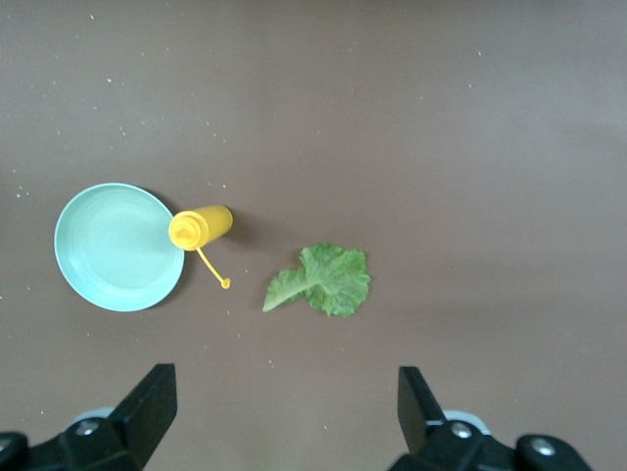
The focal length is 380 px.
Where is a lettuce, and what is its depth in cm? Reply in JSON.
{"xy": [325, 280], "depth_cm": 58.2}
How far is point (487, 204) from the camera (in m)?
0.58
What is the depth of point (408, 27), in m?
0.54
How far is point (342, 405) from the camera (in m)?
0.64
